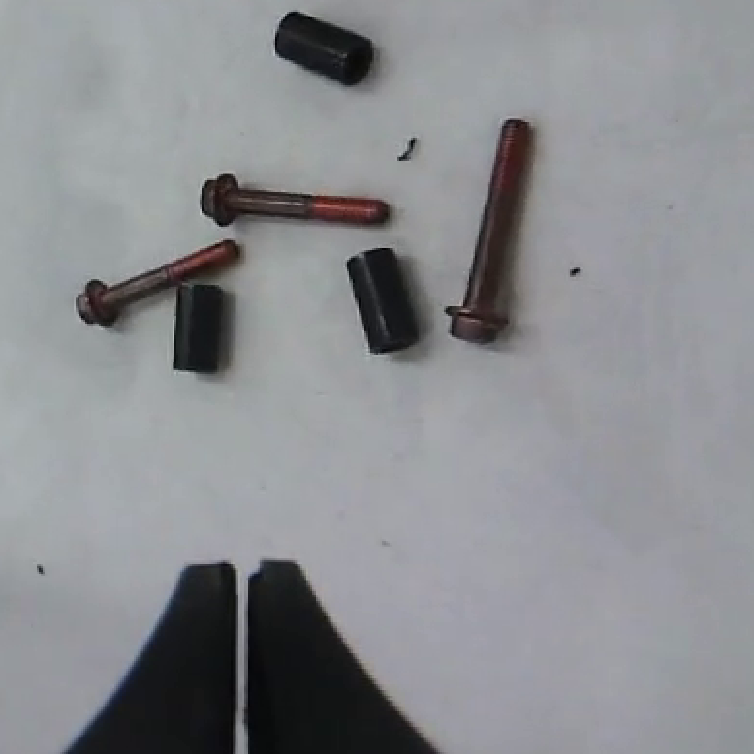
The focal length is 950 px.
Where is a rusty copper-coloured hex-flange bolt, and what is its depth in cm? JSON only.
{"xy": [99, 305], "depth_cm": 39.0}
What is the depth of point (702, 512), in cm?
27.9
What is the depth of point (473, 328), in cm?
30.5
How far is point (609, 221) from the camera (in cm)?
29.9
